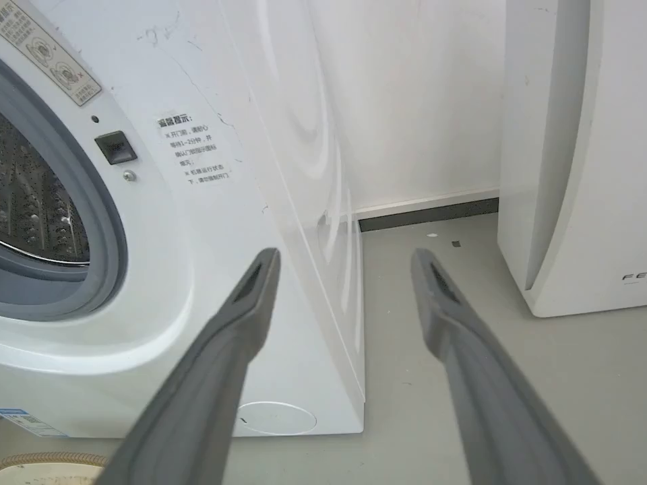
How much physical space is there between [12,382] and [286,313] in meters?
0.453

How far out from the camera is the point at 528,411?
6.1 centimetres

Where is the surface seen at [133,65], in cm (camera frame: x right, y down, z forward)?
(-10.9, -10.2, 19.0)

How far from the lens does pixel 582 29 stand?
0.309 metres

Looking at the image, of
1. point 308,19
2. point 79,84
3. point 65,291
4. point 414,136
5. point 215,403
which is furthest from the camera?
point 414,136

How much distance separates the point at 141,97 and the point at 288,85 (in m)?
0.190

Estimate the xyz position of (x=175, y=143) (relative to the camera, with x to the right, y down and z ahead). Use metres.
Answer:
(-0.096, -0.065, 0.218)

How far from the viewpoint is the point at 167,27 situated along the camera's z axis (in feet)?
0.582

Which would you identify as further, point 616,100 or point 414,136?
point 414,136

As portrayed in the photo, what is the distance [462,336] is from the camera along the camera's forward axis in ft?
0.262

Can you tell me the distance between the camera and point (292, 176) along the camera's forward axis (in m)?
0.318

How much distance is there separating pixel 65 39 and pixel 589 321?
2.458 ft

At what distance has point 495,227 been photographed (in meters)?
0.773

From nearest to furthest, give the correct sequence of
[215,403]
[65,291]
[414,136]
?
[215,403] < [65,291] < [414,136]

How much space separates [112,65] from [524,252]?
0.589 m

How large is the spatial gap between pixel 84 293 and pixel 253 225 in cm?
22.9

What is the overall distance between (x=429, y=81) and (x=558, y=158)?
1.103 ft

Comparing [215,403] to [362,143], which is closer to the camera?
[215,403]

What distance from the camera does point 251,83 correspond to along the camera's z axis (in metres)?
0.252

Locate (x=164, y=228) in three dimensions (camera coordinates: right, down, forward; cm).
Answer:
(-13.7, -1.2, 29.1)

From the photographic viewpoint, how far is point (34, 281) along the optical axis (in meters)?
0.432

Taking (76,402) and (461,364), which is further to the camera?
(76,402)

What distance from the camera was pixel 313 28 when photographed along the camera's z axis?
0.611 meters
